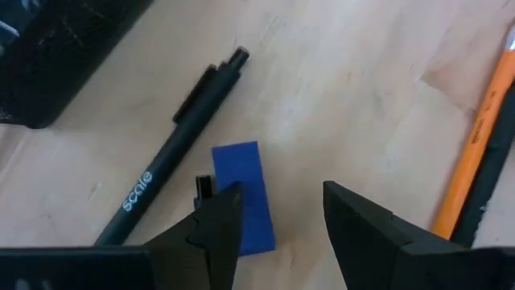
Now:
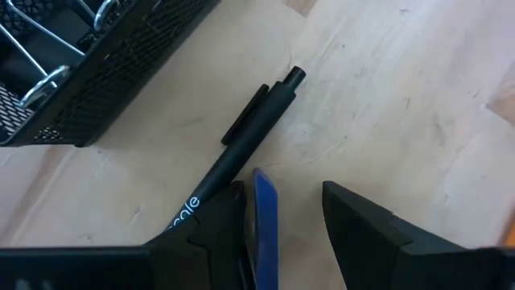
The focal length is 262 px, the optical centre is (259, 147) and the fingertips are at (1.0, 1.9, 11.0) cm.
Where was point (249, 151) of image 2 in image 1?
[199, 126]
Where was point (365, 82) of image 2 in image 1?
[307, 59]
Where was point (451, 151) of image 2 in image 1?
[391, 122]
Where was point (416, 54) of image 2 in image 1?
[352, 33]
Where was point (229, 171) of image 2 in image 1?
[180, 145]
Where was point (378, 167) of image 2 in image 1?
[324, 138]
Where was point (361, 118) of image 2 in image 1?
[306, 92]
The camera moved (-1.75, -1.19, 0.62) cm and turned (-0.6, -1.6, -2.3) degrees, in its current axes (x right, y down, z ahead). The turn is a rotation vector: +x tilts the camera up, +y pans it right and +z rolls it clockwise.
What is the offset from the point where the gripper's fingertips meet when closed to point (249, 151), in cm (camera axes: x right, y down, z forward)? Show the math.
Same point in image 1: (199, 126)
Lens distortion: small
Without the rotation = (199, 126) rotated by (0.6, 1.6, 2.3) degrees = (208, 121)
Disparity in x = 208 - 249 = -41 px
Pixels from centre = 208 - 259 = -51 px
Depth = (focal length * move right - pixels from centre * move ahead) / disparity = (262 * (-1.75) - (-51) * 0.62) / (-41) = (-458.5 - (-31.62)) / (-41) = -426.88 / (-41) = 10.4 cm
Right of the camera = (x - centre x) * depth / focal length = (249 - 259) * 10.4 / 262 = -0.4 cm
Down from the camera = (y - centre y) * depth / focal length = (151 - 147) * 10.4 / 262 = 0.2 cm
Offset = (right, down, depth) - fingertips = (-0.4, 0.2, 10.4) - (1.0, 1.9, 11.0) = (-1.4, -1.7, -0.6) cm
Between the fingers? no
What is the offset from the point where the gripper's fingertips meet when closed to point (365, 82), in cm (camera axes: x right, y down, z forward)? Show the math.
Same point in image 1: (307, 59)
Lens distortion: small
Without the rotation = (307, 59) rotated by (0.6, 1.6, 2.3) degrees = (318, 58)
Disparity in x = 318 - 365 = -47 px
Pixels from centre = 318 - 259 = 59 px
Depth = (focal length * move right - pixels from centre * move ahead) / disparity = (262 * (-1.75) - 59 * 0.62) / (-47) = (-458.5 - 36.58) / (-47) = -495.08 / (-47) = 10.5 cm
Right of the camera = (x - centre x) * depth / focal length = (365 - 259) * 10.5 / 262 = 4.2 cm
Down from the camera = (y - centre y) * depth / focal length = (82 - 147) * 10.5 / 262 = -2.6 cm
Offset = (right, down, depth) - fingertips = (4.2, -2.6, 10.5) - (1.0, 1.9, 11.0) = (3.2, -4.5, -0.5) cm
Between the fingers? no
